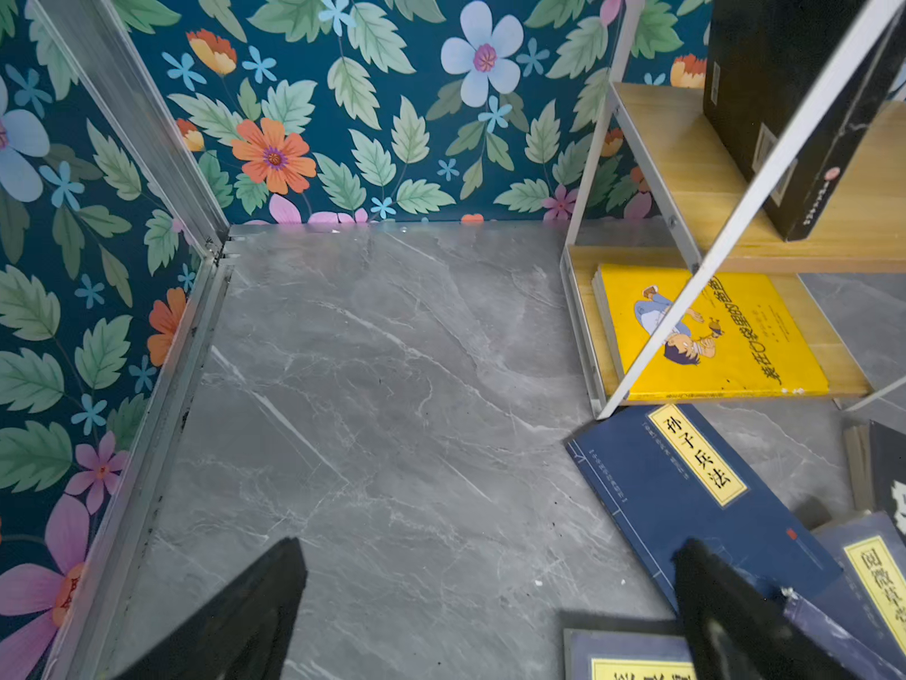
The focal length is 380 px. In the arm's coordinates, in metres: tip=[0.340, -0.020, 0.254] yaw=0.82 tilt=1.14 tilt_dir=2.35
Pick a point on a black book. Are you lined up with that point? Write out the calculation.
Black book: pixel (772, 38)
Where the gripper would land, going straight down: (467, 628)
Offset right in the image ≈ 0.143 m
Offset up in the image ≈ 0.222 m
Image right, in the arm's axes = (cos(yaw), sin(yaw)) = (cos(0.82), sin(0.82)) = (0.682, 0.731)
Image up, in the arm's axes = (-sin(yaw), cos(yaw)) = (-0.731, 0.682)
Move = offset right * image right + offset up * image up = 0.143 * (0.682, 0.731) + 0.222 * (-0.731, 0.682) = (-0.065, 0.256) m
New position = tip + move = (0.340, -0.020) + (-0.065, 0.256) = (0.275, 0.236) m
Distance to move = sqrt((-0.065)^2 + 0.256^2) = 0.264 m
Lined up (within 0.02 m)? 0.264 >= 0.02, so no
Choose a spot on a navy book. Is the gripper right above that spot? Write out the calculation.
Navy book: pixel (881, 603)
Where the gripper would land, going straight down: (467, 628)
Offset right in the image ≈ 0.338 m
Offset up in the image ≈ 0.016 m
Image right, in the arm's axes = (cos(yaw), sin(yaw)) = (cos(0.82), sin(0.82)) = (0.682, 0.731)
Image up, in the arm's axes = (-sin(yaw), cos(yaw)) = (-0.731, 0.682)
Move = offset right * image right + offset up * image up = 0.338 * (0.682, 0.731) + 0.016 * (-0.731, 0.682) = (0.219, 0.258) m
New position = tip + move = (0.340, -0.020) + (0.219, 0.258) = (0.559, 0.238) m
Distance to move = sqrt(0.219^2 + 0.258^2) = 0.338 m
Lined up (within 0.02 m)? 0.338 >= 0.02, so no
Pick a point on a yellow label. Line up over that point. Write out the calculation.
Yellow label: pixel (670, 421)
Where the gripper would land, going straight down: (467, 628)
Offset right in the image ≈ 0.192 m
Offset up in the image ≈ 0.156 m
Image right, in the arm's axes = (cos(yaw), sin(yaw)) = (cos(0.82), sin(0.82)) = (0.682, 0.731)
Image up, in the arm's axes = (-sin(yaw), cos(yaw)) = (-0.731, 0.682)
Move = offset right * image right + offset up * image up = 0.192 * (0.682, 0.731) + 0.156 * (-0.731, 0.682) = (0.017, 0.247) m
New position = tip + move = (0.340, -0.020) + (0.017, 0.247) = (0.357, 0.227) m
Distance to move = sqrt(0.017^2 + 0.247^2) = 0.248 m
Lined up already (within 0.02 m)? 0.248 >= 0.02, so no
